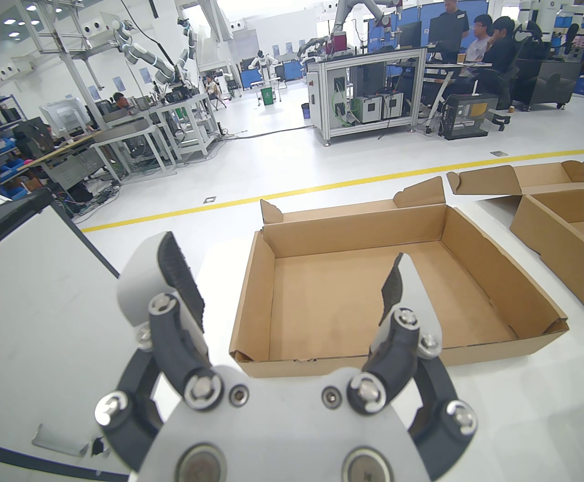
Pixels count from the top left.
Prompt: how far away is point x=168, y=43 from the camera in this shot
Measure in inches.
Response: 151.6 inches.

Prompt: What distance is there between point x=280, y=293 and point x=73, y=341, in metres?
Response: 0.409 metres.

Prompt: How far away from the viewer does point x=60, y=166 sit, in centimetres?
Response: 264.4 centimetres.

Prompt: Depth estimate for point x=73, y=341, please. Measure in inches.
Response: 15.0 inches.

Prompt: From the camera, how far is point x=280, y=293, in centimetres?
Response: 34.3 centimetres.

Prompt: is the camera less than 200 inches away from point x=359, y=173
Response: Yep.

